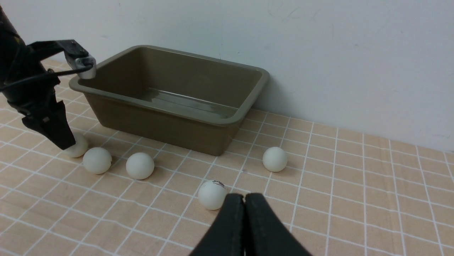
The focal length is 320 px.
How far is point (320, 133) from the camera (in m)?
0.63
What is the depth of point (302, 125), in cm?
65.4
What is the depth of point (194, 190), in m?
0.48
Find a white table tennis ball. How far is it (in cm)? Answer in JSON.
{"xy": [275, 159], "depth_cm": 50.5}
